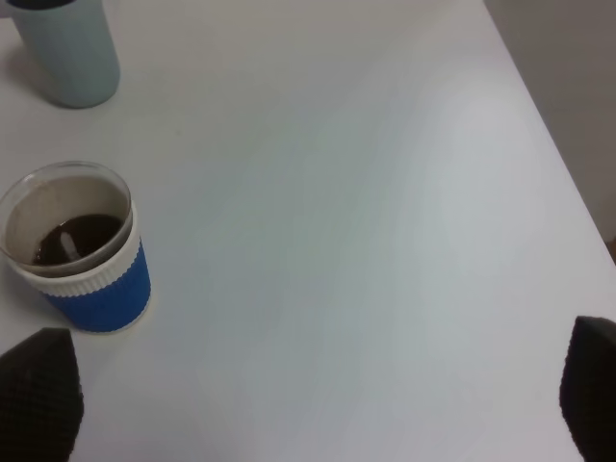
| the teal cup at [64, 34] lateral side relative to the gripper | left |
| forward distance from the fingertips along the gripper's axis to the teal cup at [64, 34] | 37.1 centimeters |
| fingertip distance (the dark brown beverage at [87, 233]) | 25.5 centimeters |
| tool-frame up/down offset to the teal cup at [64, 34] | 3.9 centimeters up |
